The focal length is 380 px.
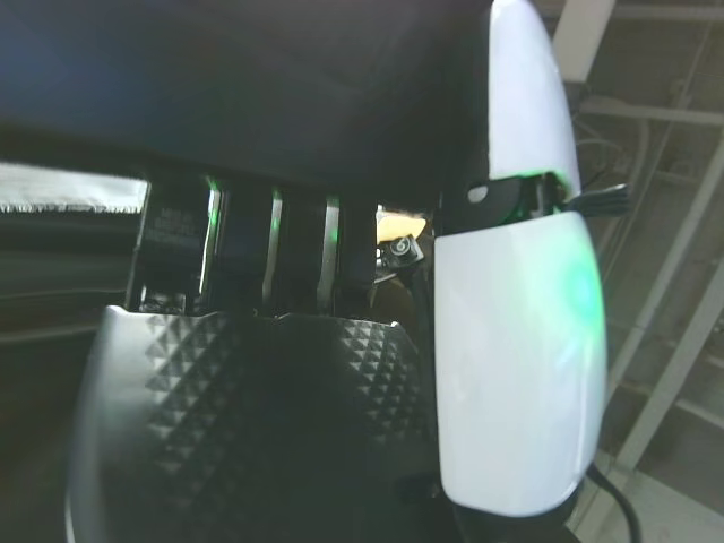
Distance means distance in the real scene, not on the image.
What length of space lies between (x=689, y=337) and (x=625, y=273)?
43.7 centimetres

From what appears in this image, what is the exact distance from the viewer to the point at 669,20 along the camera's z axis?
1559 millimetres

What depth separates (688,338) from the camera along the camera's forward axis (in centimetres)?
184.5

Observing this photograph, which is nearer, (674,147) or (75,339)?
(75,339)

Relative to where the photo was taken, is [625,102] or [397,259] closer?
[397,259]

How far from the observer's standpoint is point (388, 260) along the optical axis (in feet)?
1.341

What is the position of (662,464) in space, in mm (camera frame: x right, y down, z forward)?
(1773, 1019, 2250)

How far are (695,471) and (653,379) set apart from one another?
0.734 m

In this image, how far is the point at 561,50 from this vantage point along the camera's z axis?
5.044ft

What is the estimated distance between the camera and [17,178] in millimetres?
304

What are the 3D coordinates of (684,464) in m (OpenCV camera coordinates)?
(1.868, 0.996, 2.188)

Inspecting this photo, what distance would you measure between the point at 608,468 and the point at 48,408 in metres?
2.744

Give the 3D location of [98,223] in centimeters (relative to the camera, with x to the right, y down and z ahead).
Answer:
(-28.0, -7.7, 37.7)

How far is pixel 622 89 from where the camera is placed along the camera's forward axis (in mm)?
1711

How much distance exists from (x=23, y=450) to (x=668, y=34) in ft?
8.021

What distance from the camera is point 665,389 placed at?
77.74 inches

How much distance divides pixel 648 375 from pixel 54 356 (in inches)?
97.46

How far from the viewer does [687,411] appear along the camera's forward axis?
2.083 metres

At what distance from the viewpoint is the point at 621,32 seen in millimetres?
1624

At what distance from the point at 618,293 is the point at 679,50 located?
3.728ft

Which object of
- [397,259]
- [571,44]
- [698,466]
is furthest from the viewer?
[698,466]

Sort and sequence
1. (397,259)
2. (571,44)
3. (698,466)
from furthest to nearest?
(698,466) → (571,44) → (397,259)
